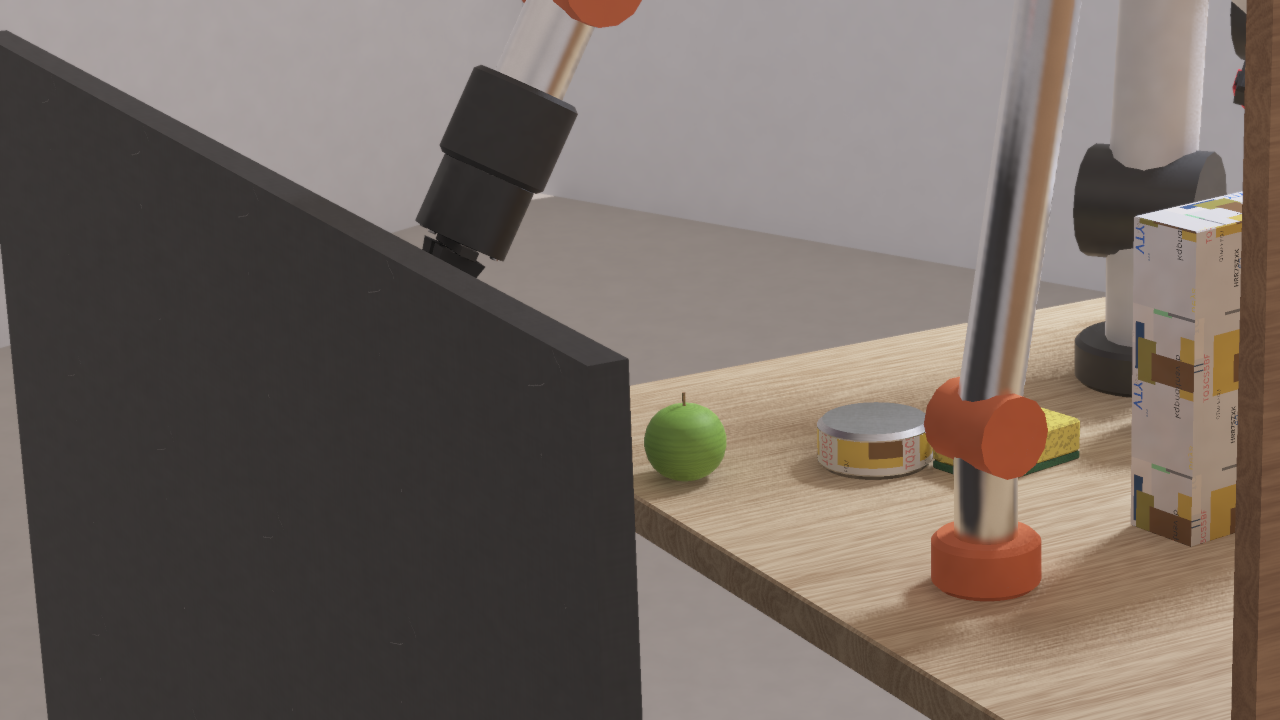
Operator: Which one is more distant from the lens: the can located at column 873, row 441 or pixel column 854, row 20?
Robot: pixel column 854, row 20
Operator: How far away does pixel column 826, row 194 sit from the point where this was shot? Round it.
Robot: 657 cm
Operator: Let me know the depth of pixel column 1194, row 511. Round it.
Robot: 205 cm
